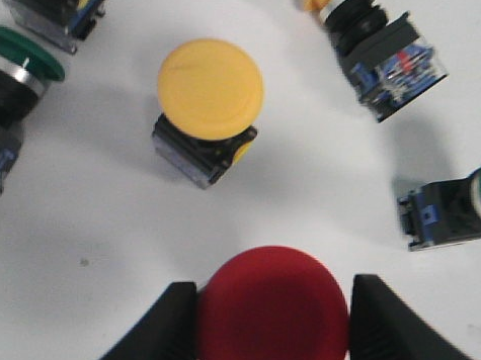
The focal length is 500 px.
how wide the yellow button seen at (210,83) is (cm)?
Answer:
approx. 3.8 cm
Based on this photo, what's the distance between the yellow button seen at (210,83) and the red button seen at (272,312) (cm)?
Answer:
approx. 9.7 cm
